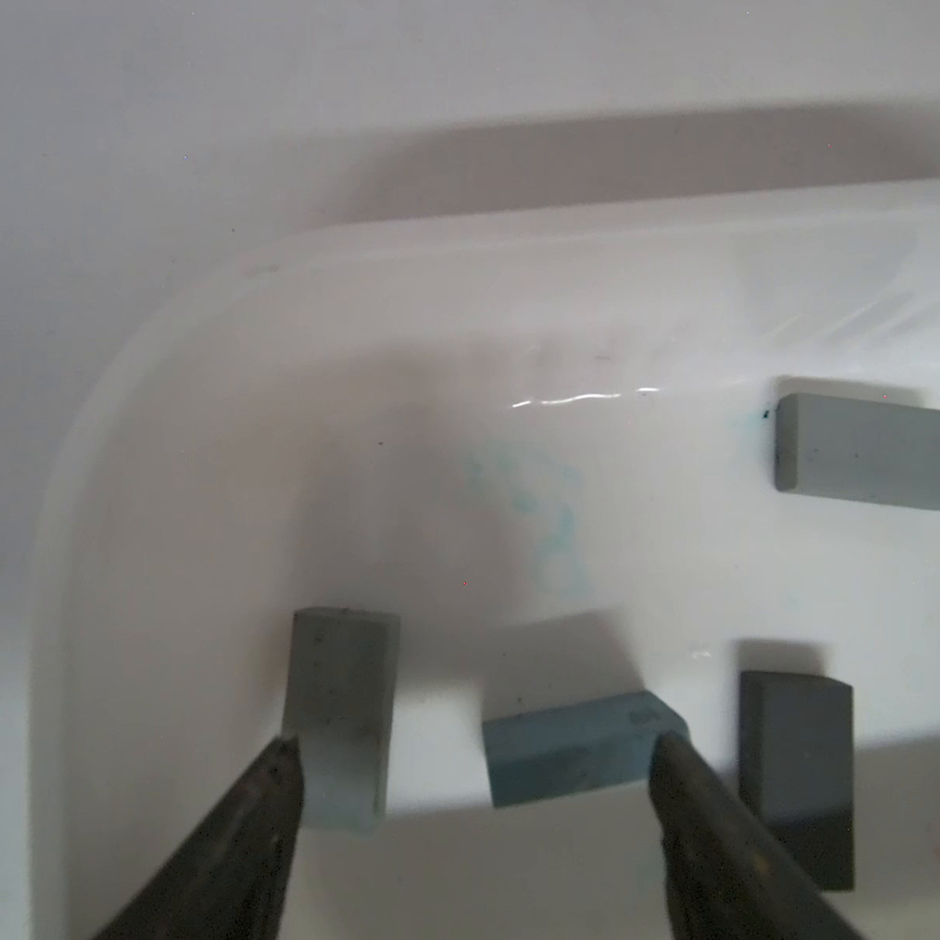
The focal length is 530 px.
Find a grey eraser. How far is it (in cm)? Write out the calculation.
Location: (342, 715)
Edges: (283, 714), (392, 723)
Size in the image = sqrt((392 - 283)**2 + (723 - 714)**2) = 109 px
Actual size ~ 2.4 cm
Distance = focal length * actual size / size in the image = 530 * 2.4 / 109 = 11.7 cm
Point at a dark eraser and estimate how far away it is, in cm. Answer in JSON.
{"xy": [794, 774], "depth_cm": 12.5}
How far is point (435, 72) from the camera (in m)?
0.156
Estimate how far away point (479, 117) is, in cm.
15.4
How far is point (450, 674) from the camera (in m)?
0.132
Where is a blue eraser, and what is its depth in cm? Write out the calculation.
Location: (576, 754)
Edges: (486, 765), (687, 726)
Size in the image = sqrt((687 - 486)**2 + (765 - 726)**2) = 205 px
Actual size ~ 4.6 cm
Distance = focal length * actual size / size in the image = 530 * 4.6 / 205 = 11.9 cm
